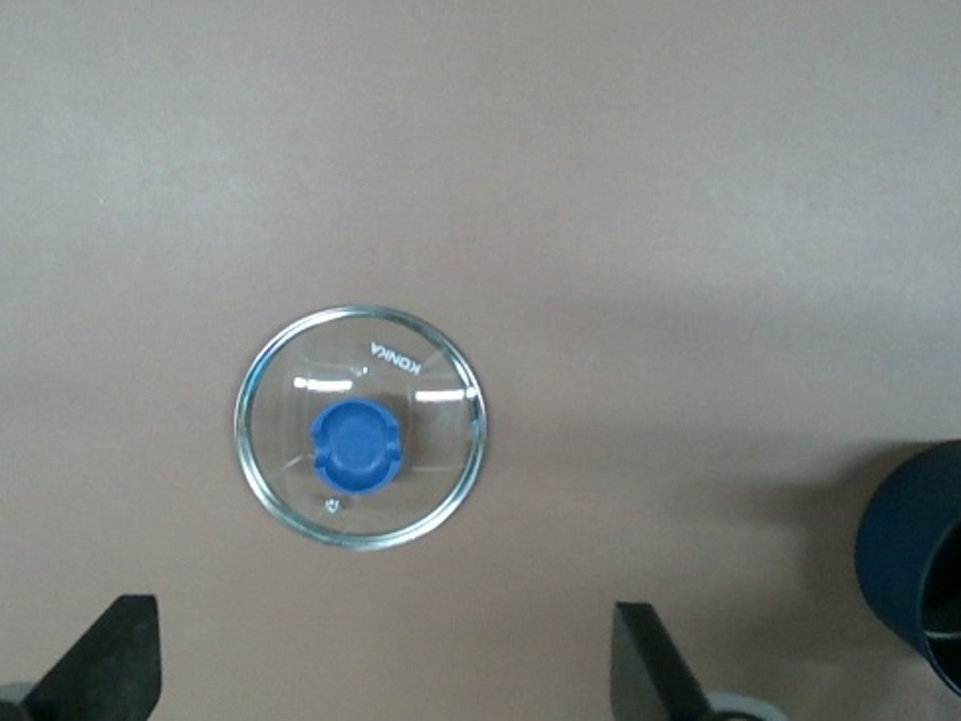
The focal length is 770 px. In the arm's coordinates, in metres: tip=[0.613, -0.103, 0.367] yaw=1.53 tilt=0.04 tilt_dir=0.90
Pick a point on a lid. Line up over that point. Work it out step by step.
Lid: pixel (360, 412)
Where the gripper would land: (404, 387)
Gap right in the image ≈ -0.027 m
Gap up in the image ≈ -0.007 m
Image right, in the arm's axes = (cos(yaw), sin(yaw)) = (cos(1.53), sin(1.53)) = (0.041, 0.999)
Image up, in the arm's axes = (-sin(yaw), cos(yaw)) = (-0.999, 0.041)
Move = gap right · image right + gap up · image up = -0.027 · (0.041, 0.999) + (-0.007) · (-0.999, 0.041) = (0.006, -0.027) m
Target = tip + move = (0.613, -0.103) + (0.006, -0.027) = (0.619, -0.130) m
Distance to move = √(0.006² + (-0.027)²) = 0.028 m
Already lined up (within 0.02 m)? 0.028 ≥ 0.02, so no
